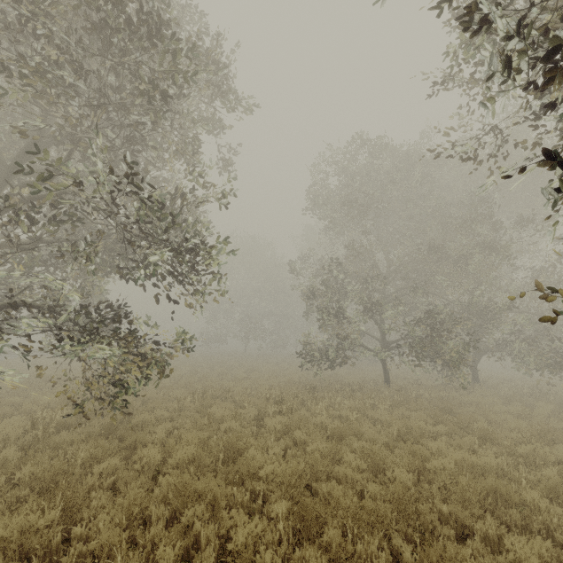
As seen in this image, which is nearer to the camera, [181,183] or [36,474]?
[36,474]

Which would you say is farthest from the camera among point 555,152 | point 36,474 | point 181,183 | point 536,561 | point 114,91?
point 181,183

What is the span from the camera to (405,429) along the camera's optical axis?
339 inches

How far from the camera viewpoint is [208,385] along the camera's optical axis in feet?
44.2

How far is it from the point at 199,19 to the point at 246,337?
30297 millimetres

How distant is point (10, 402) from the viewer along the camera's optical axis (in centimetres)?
973

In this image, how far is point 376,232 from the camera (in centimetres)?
1880

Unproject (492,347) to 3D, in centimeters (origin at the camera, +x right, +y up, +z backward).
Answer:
(1125, -355, -1514)

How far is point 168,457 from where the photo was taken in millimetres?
6441

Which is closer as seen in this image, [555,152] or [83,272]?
[555,152]

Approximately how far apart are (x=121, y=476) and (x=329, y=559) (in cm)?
387

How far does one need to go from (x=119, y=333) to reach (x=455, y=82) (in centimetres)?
911

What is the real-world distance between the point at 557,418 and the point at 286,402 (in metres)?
9.82

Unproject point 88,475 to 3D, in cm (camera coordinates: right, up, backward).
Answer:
(-359, -361, -525)

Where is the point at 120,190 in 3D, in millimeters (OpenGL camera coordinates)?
(-2478, 1400, -4354)

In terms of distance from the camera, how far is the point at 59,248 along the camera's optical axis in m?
6.10

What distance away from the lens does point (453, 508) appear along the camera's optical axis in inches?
184

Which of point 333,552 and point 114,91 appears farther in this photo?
point 114,91

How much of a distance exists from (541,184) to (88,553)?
23.2 metres

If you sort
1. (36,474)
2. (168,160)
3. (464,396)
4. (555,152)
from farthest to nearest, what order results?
(464,396), (168,160), (36,474), (555,152)

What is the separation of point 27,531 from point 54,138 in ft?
26.8
